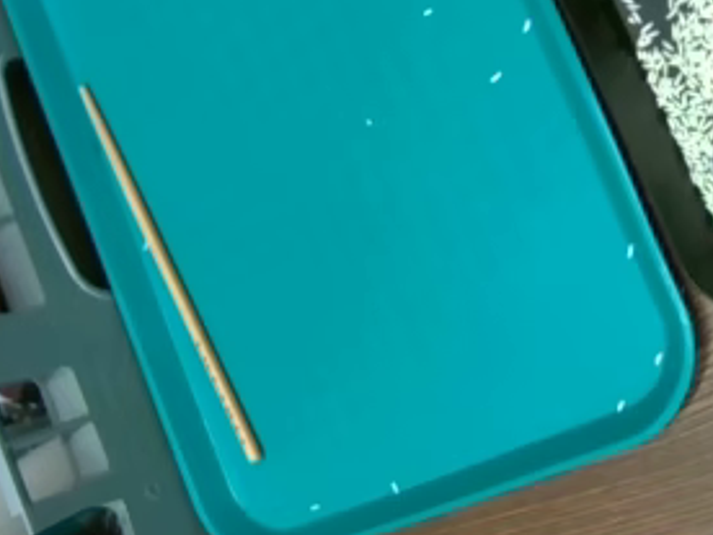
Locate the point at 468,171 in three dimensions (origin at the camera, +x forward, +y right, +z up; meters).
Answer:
(0.388, 0.053, 0.045)

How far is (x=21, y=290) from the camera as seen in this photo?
18.95 inches

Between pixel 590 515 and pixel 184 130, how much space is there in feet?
0.969

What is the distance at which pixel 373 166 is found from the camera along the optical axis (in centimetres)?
41.8

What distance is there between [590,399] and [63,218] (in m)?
0.313

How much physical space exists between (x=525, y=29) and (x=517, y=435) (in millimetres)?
187

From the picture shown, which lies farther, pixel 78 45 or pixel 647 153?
pixel 78 45

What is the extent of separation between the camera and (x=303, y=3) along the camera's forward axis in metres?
0.431

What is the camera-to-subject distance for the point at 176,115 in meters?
0.487

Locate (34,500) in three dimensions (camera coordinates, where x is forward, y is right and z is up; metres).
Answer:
(0.443, -0.150, -0.111)

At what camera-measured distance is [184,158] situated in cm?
48.7

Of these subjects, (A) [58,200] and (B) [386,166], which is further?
(A) [58,200]

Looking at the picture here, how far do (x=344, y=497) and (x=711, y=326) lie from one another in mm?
215

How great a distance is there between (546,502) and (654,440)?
0.064 meters

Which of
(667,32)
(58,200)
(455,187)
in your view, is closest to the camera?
(667,32)

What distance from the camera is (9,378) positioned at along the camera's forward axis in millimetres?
456

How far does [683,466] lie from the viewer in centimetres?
34.9

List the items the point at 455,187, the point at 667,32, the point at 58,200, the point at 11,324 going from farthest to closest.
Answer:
the point at 58,200
the point at 11,324
the point at 455,187
the point at 667,32

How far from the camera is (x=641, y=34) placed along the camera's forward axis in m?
0.334

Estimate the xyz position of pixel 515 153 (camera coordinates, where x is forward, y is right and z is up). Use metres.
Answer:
(0.374, 0.073, 0.052)

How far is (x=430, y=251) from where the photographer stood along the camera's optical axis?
405 millimetres

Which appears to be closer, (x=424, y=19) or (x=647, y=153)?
(x=647, y=153)

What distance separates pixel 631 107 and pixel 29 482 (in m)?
0.336
